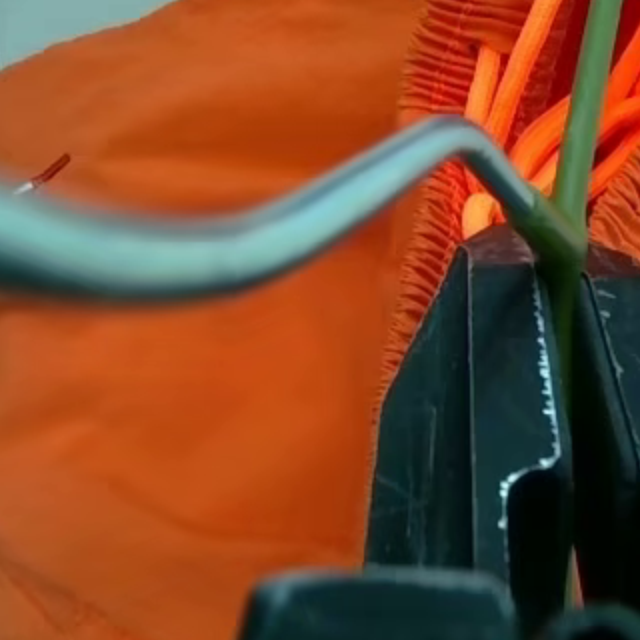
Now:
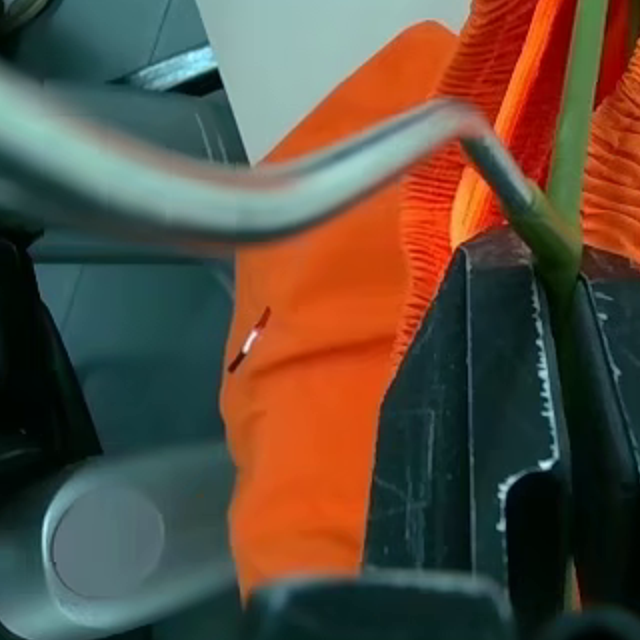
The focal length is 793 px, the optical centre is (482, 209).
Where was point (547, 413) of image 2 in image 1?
on the gripper
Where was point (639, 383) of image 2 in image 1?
on the gripper
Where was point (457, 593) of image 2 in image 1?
on the gripper
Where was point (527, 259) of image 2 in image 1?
on the gripper
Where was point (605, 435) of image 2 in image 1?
on the gripper
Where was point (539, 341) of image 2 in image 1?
on the gripper
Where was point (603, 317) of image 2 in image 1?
on the gripper
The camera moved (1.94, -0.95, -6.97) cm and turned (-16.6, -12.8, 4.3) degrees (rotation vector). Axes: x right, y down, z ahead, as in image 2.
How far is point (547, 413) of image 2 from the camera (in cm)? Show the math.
Match in image 1: it moves with the camera, so can't triangulate
Estimated depth ≈ 6.3 cm
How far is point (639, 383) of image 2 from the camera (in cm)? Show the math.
Match in image 1: it moves with the camera, so can't triangulate
Estimated depth ≈ 6.5 cm
